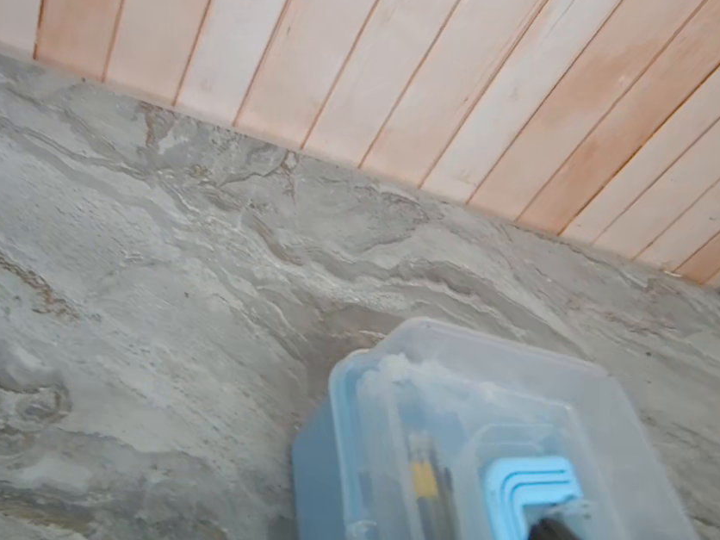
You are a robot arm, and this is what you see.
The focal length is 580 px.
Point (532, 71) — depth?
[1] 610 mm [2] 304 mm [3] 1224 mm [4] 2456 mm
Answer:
1
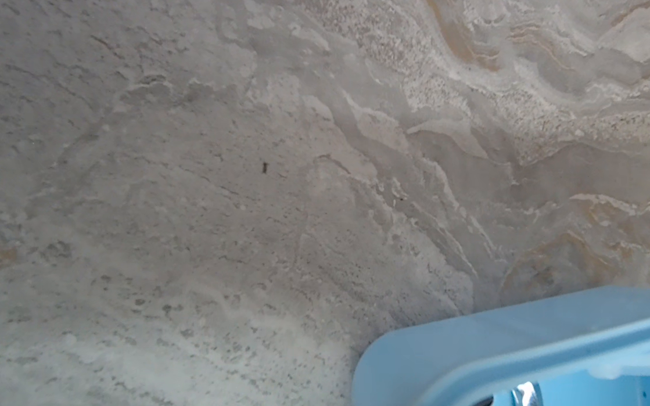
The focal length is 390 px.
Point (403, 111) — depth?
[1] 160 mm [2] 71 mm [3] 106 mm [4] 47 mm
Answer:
1
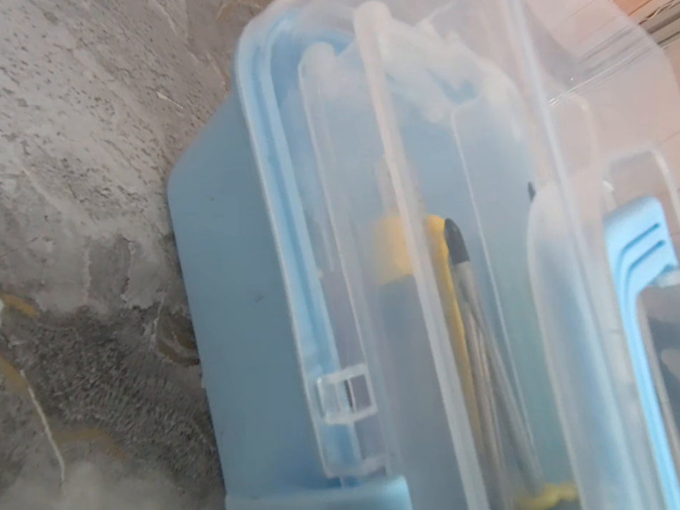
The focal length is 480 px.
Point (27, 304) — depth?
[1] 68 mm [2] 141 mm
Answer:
2
